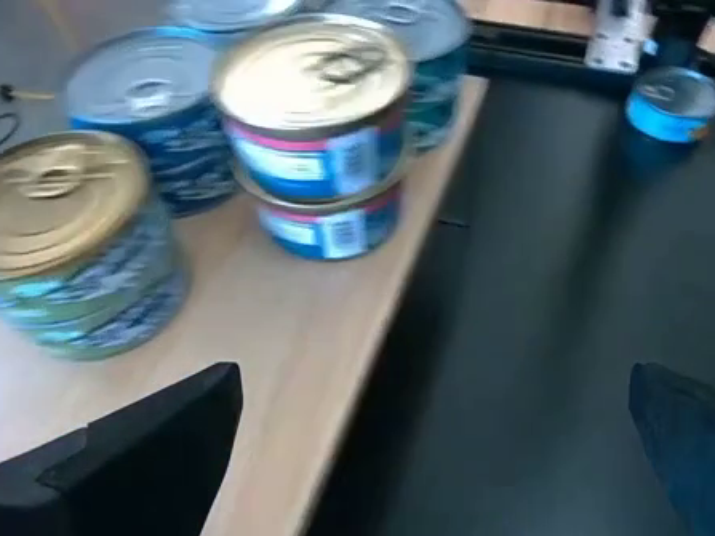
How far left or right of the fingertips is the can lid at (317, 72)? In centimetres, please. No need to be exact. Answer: left 4 centimetres
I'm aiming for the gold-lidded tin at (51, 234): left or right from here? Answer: left
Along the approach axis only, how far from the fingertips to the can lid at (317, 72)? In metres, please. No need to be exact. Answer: 0.14 metres
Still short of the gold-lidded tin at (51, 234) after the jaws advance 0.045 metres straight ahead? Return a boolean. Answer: true
